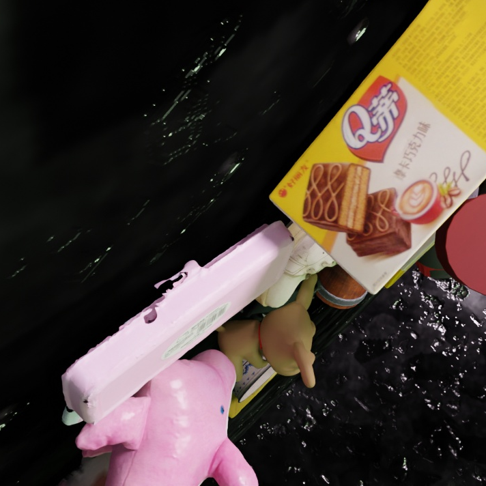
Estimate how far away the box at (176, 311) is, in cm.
49.5
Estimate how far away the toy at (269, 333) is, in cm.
65.7
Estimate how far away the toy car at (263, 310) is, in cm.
73.5
